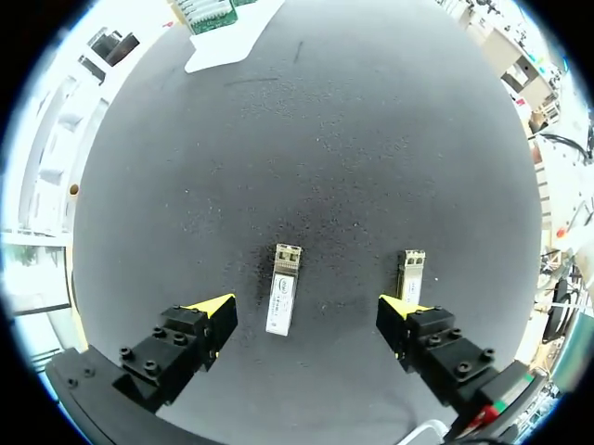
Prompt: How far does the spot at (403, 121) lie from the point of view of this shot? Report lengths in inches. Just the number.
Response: 4.9

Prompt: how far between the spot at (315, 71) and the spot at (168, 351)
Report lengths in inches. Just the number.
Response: 8.1

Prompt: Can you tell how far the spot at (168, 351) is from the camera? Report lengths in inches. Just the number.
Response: 1.7

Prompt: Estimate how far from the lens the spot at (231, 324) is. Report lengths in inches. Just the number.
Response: 3.7

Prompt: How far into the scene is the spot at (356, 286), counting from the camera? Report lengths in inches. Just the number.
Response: 4.6

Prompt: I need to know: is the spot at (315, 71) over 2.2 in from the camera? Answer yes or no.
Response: Yes.

